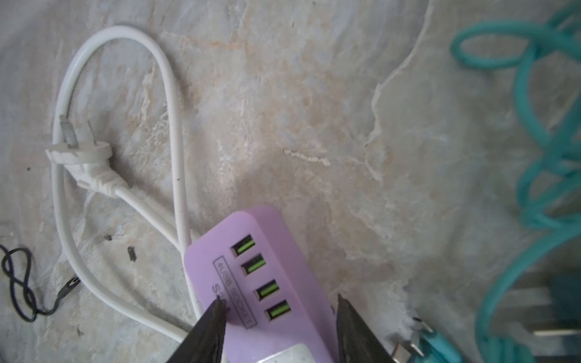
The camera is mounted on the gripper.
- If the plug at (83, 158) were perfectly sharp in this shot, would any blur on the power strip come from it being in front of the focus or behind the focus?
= in front of the focus
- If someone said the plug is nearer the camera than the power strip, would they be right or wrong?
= wrong
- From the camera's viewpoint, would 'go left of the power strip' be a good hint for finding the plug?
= yes
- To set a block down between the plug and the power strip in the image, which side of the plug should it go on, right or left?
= right
